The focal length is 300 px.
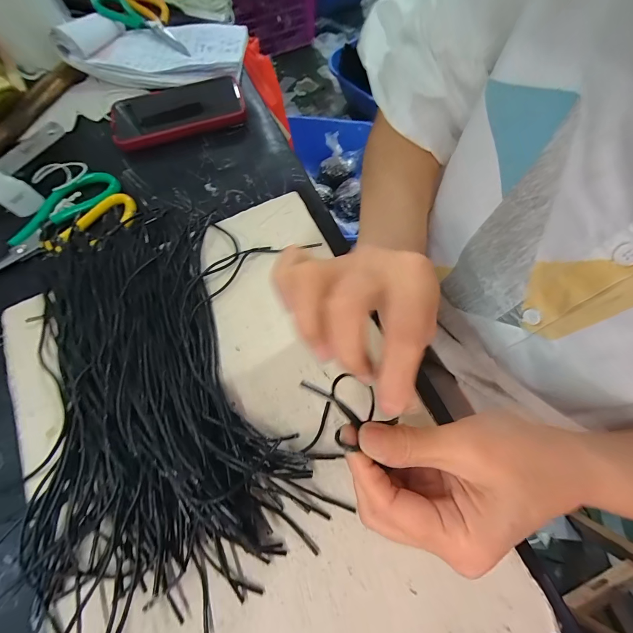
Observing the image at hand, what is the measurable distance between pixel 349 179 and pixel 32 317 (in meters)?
1.182

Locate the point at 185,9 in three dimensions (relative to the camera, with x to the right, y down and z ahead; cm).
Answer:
(-21.0, -49.1, 48.4)

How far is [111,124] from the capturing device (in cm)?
39.2

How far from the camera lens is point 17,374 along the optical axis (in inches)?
9.94

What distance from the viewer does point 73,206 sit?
33.8 centimetres

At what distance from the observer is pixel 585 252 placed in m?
0.195

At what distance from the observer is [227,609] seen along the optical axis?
0.638 feet

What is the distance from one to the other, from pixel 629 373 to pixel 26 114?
0.660 m

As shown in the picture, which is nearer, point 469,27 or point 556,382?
point 469,27

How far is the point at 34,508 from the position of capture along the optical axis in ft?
0.709

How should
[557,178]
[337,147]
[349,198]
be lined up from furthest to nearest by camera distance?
1. [337,147]
2. [349,198]
3. [557,178]

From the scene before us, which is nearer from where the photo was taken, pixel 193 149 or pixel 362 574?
pixel 362 574

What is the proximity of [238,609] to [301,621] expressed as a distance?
4.2 centimetres

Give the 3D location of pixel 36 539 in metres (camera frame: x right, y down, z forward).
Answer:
(-0.195, 0.156, 0.208)

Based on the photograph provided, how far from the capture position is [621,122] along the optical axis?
158 millimetres

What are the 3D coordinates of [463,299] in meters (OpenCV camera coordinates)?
(0.137, -0.016, 0.285)

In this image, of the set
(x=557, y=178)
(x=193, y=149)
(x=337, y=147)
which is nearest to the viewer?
(x=557, y=178)

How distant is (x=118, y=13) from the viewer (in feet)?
1.456

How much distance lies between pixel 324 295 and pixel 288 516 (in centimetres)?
17.1

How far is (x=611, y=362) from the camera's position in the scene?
0.648 ft

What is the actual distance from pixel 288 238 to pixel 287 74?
6.526 feet

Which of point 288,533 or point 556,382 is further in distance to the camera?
point 556,382

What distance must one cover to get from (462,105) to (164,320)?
0.957 feet
